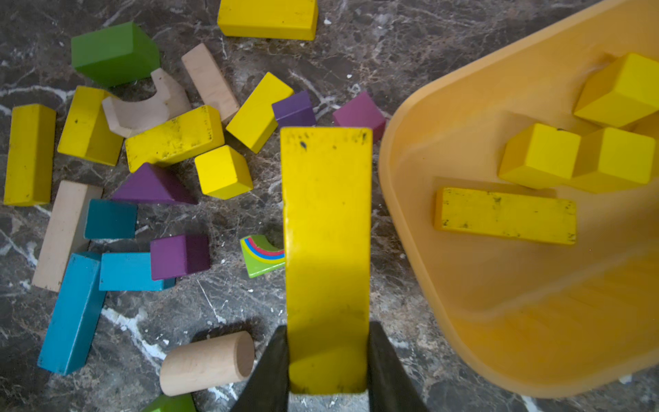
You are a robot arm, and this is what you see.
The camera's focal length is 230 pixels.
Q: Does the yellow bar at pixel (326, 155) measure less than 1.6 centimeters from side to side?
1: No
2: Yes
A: 1
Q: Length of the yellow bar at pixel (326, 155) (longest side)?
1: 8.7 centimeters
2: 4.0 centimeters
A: 1
